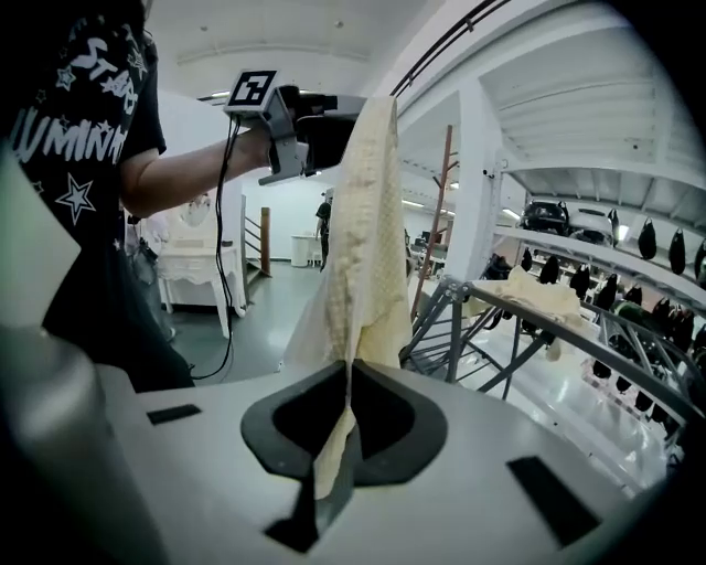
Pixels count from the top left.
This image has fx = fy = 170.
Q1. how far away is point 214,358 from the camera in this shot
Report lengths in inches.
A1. 41.2

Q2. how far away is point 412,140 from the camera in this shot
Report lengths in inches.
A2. 81.9

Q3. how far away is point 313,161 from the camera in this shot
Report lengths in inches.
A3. 8.4

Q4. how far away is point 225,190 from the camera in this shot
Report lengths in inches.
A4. 51.3

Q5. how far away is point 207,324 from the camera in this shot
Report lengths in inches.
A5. 55.2

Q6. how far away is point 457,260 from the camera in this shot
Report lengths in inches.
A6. 43.6

